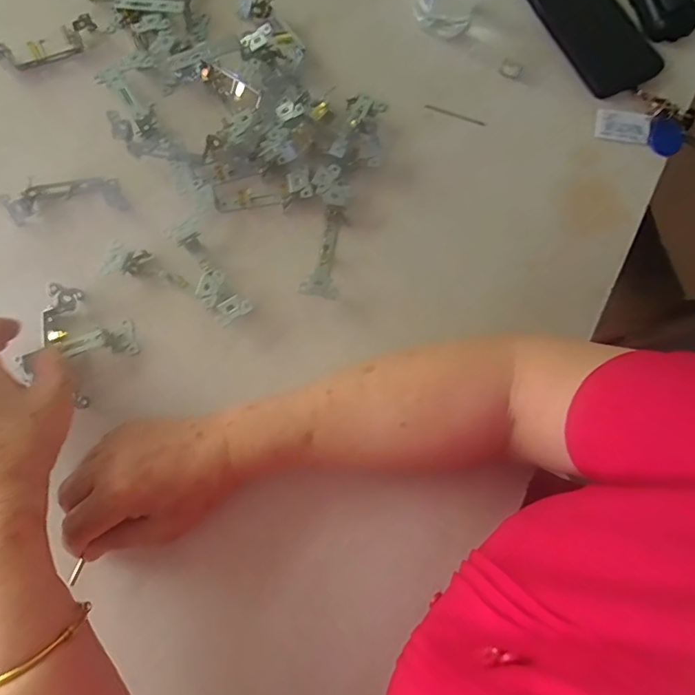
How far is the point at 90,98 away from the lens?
1.474ft

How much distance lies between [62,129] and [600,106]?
53.1 cm

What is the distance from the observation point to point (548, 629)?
250 mm

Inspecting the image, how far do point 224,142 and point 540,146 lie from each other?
0.980 ft

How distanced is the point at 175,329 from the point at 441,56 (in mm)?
373

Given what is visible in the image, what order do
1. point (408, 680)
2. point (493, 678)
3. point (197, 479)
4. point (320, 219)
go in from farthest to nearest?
point (320, 219)
point (197, 479)
point (408, 680)
point (493, 678)

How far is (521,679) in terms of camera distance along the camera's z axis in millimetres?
233

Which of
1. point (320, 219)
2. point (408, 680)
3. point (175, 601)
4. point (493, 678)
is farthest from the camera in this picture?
point (320, 219)

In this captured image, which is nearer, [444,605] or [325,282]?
[444,605]

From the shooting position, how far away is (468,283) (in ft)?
1.439

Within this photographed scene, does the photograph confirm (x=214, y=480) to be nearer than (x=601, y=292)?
Yes

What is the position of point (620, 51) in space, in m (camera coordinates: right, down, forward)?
(0.287, -0.313, 0.508)

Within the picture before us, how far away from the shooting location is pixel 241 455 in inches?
13.63

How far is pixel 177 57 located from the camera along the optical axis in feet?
1.438

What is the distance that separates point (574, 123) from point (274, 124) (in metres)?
0.290

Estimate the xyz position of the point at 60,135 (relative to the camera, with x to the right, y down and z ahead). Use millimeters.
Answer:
(-281, -208, 442)

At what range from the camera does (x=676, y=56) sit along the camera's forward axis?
0.484m

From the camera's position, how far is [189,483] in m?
0.336

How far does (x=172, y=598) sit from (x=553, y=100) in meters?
0.560

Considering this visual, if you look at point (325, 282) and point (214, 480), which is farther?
point (325, 282)

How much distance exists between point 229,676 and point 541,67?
0.607 metres

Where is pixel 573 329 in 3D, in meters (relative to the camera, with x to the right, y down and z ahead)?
(0.199, -0.017, 0.438)

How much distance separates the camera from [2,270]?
409mm
